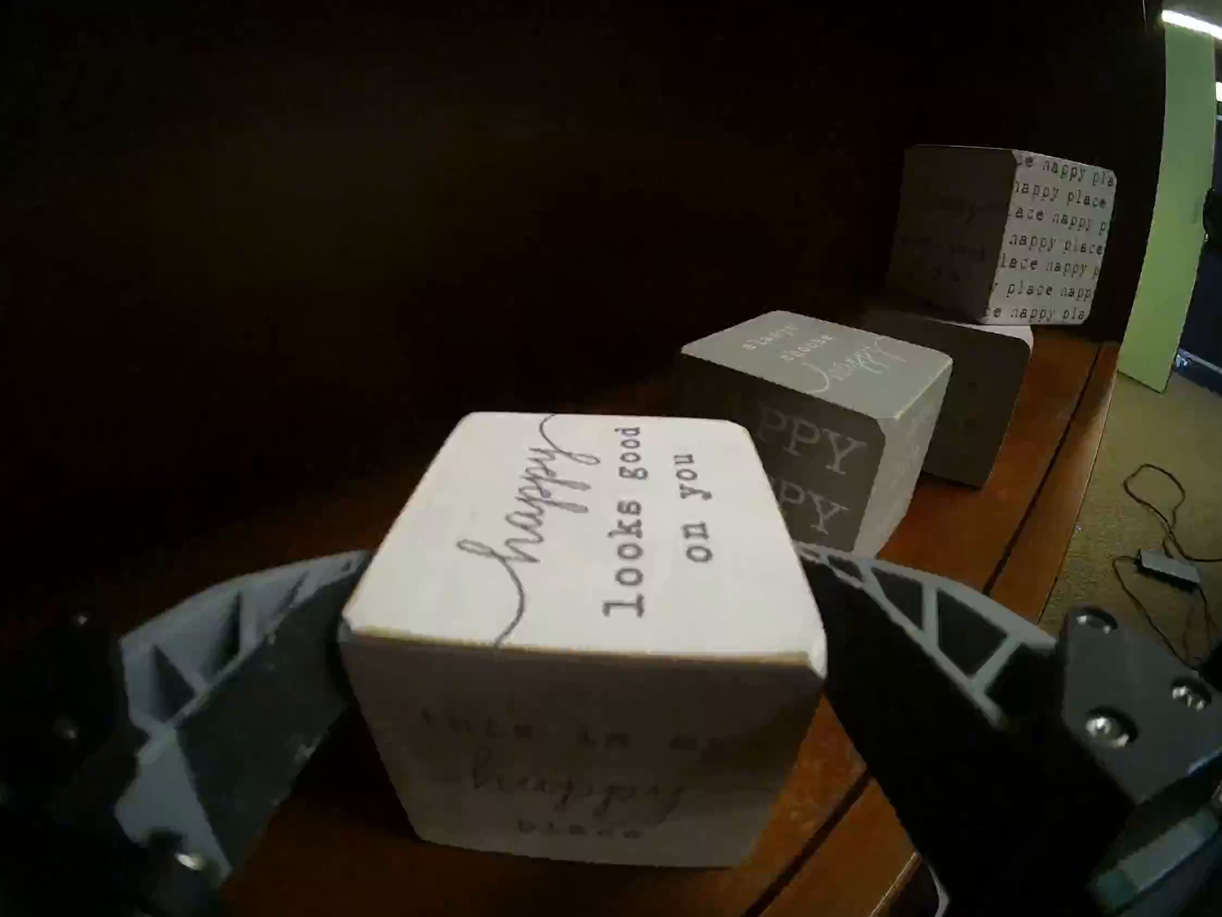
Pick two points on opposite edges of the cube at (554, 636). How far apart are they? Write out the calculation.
Physical size ≈ 7.1 cm
Endpoints: (341, 626), (825, 649)
Apparent size = √((825 - 341)² + (649 - 626)²) = 485 px
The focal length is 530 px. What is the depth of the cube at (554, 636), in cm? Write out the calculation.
Distance = focal length × physical size / apparent size = 530 × 7.1 / 485 = 7.8 cm
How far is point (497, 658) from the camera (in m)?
0.073
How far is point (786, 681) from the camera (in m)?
0.073
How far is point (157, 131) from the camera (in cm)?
19.1
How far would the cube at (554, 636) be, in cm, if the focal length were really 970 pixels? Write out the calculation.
Distance = focal length × physical size / apparent size = 970 × 7.1 / 485 = 14.2 cm
